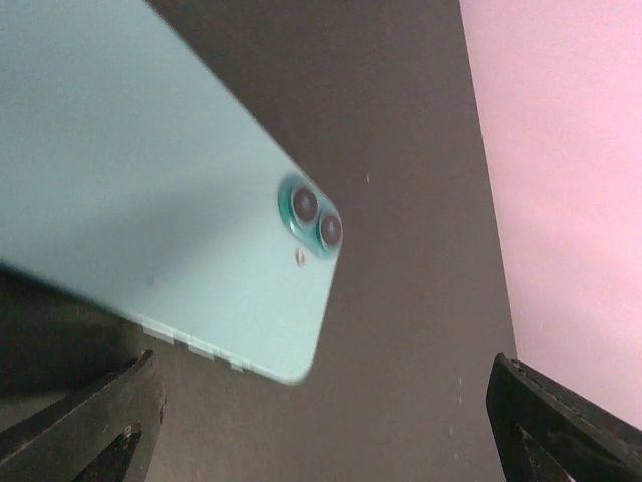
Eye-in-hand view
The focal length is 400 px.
<question>The point at 111,81 vs the point at 294,204: is the first one nearer the camera? Answer yes or no.</question>
<answer>yes</answer>
<question>So how far is the point at 294,204 from the point at 188,167? Answer in cm. No need to be exact.</question>
<answer>From the point at 294,204 to the point at 188,167 it is 4 cm.</answer>
<question>Give the depth of the point at 188,167 relative to the camera. Answer in cm. No need to be exact.</question>
<answer>The distance between the lens and the point at 188,167 is 11 cm.</answer>
<question>Which is the closer of the two, the point at 83,379 or the point at 411,332?</question>
<answer>Depth-wise, of the point at 83,379 and the point at 411,332, the nearer is the point at 83,379.</answer>
<question>Is the point at 567,133 farther from the camera than the point at 116,317, or is it the other way around?</question>
<answer>Checking the point at 567,133 against the point at 116,317, the farther from the camera turns out to be the point at 567,133.</answer>
<question>Determine the distance from the point at 411,332 to the point at 83,379. Answer in cm. No need to be exact.</question>
<answer>The 3D distance between the point at 411,332 and the point at 83,379 comes to 18 cm.</answer>
<question>Next, the distance between the point at 111,81 and the point at 567,133. Answer in cm. No need to be exact.</question>
<answer>The distance of the point at 111,81 from the point at 567,133 is about 50 cm.</answer>
